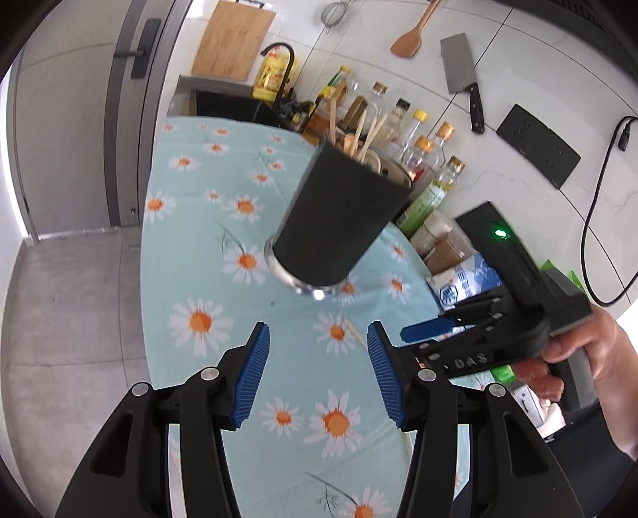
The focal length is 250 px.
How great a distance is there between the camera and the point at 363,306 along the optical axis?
319 mm

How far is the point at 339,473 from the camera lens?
16.4cm

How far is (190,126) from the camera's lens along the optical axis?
458mm

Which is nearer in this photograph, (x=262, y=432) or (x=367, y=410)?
(x=262, y=432)

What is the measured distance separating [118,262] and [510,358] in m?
1.480

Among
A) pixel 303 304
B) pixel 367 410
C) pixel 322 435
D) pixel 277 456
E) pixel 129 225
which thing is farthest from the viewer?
pixel 129 225

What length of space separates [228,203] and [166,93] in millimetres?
901

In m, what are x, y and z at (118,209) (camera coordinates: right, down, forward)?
(-1.126, -0.316, 1.001)

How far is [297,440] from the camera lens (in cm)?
17.5

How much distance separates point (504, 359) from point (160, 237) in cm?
34.2

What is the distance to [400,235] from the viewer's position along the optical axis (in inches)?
19.42

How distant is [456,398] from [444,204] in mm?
505

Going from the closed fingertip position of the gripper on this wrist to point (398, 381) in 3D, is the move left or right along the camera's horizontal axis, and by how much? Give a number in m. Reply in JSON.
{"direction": "right", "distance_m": 0.027}

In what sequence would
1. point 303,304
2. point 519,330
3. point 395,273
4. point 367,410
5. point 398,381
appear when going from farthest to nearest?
point 395,273, point 303,304, point 367,410, point 519,330, point 398,381

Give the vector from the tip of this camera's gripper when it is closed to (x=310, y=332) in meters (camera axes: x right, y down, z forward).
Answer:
(-0.011, 0.036, 0.128)

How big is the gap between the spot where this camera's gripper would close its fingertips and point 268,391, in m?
0.111

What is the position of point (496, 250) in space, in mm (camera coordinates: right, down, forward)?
(108, -10, 122)

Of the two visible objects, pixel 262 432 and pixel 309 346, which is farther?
pixel 309 346

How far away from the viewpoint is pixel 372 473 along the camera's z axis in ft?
0.564

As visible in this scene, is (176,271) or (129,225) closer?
(176,271)

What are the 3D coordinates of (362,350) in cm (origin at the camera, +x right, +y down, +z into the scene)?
(4.8, 9.8, 27.1)

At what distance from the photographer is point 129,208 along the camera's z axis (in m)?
1.043

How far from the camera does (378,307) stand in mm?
331

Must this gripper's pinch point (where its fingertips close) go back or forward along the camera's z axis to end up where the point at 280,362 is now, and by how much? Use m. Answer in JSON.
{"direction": "forward", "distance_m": 0.090}

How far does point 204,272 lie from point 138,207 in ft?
4.119

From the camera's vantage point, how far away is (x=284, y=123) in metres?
0.728

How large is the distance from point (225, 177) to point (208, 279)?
0.214m
